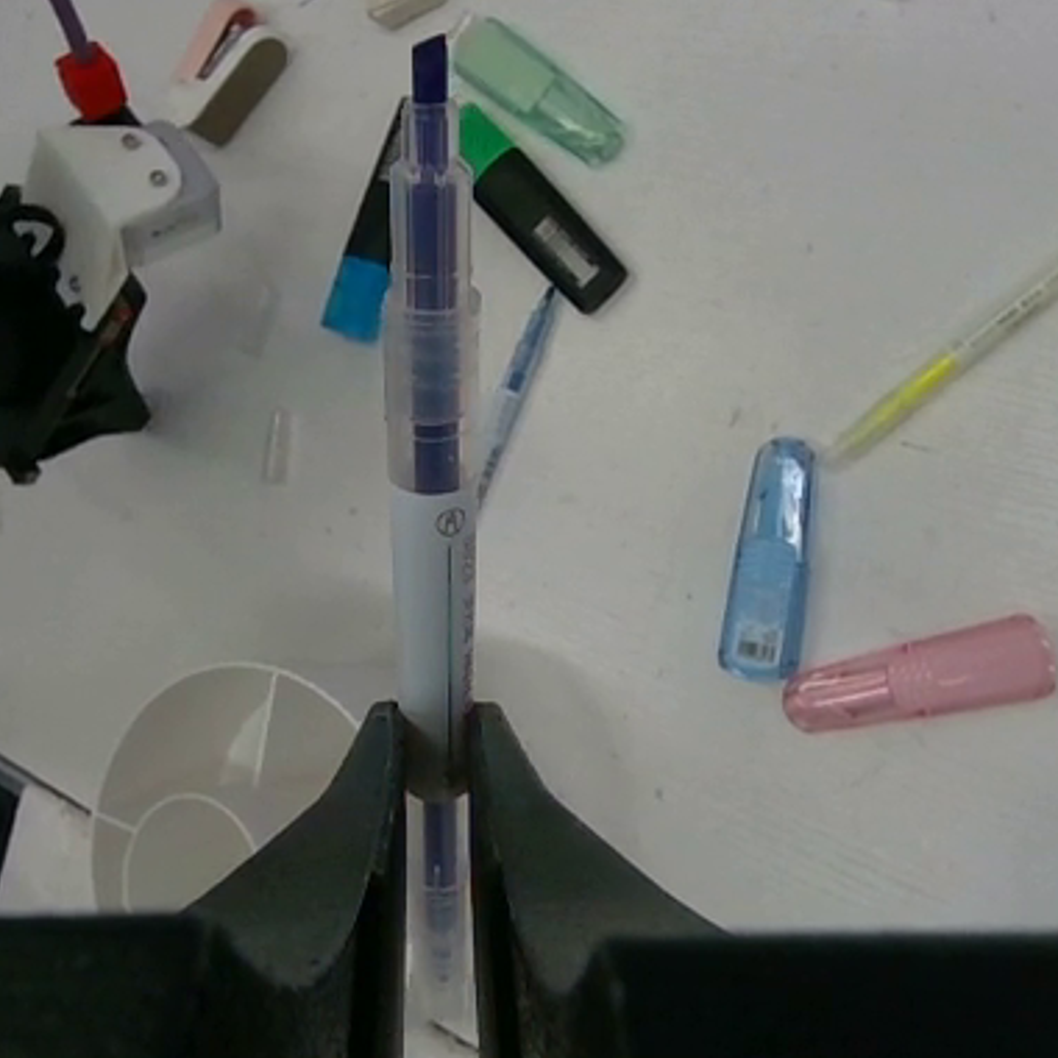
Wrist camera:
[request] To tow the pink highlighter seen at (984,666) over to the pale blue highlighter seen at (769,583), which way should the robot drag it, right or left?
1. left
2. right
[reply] 1
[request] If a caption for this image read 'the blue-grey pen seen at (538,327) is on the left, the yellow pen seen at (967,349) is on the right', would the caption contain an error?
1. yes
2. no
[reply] 2
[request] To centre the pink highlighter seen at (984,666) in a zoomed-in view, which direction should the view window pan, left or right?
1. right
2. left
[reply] 1
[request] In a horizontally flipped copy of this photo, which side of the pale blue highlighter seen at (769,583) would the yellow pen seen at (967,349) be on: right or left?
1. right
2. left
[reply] 2
